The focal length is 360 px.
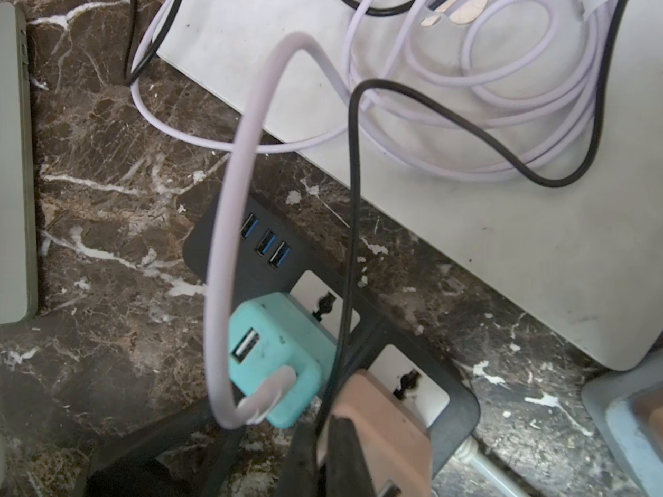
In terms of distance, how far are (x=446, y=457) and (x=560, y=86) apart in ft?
0.534

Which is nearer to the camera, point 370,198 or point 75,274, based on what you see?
point 370,198

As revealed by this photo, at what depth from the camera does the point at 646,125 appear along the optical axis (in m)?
0.160

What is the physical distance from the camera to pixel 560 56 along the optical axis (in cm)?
16.7

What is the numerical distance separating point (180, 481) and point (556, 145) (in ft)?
0.814

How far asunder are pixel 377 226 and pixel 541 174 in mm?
81

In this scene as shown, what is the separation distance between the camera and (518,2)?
17.1 centimetres

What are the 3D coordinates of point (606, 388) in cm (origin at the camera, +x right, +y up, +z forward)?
(11.8, -5.6, 15.7)

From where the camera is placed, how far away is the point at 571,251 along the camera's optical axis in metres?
0.164

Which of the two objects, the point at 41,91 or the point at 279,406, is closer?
the point at 279,406

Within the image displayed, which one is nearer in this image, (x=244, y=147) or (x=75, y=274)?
(x=244, y=147)

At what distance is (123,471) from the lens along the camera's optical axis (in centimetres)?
17.5

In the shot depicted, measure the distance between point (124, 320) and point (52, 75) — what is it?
17.4 centimetres

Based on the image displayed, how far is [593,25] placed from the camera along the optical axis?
16.1 cm

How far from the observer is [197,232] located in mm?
187

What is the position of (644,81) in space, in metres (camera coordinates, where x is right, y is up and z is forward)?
(0.140, 0.070, 0.160)

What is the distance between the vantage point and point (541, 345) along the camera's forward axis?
0.583 ft

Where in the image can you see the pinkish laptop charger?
(384, 433)

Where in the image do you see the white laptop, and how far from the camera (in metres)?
[532, 208], 0.168 metres
